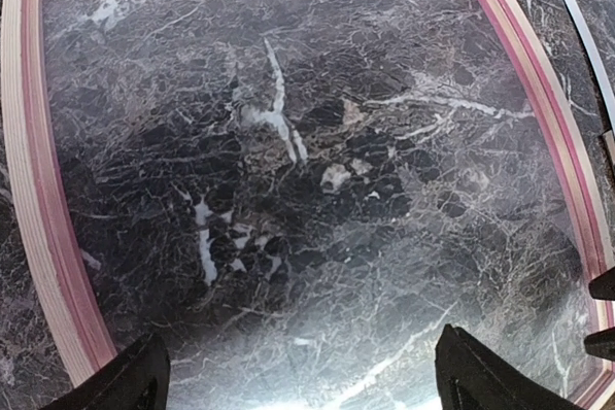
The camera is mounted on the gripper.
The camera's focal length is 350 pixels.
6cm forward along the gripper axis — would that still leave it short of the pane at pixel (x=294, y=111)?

Yep

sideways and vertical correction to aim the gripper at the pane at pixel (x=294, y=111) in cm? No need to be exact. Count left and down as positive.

+0, -4

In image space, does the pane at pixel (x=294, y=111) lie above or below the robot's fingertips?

Above

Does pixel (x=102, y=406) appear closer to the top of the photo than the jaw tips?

Nope

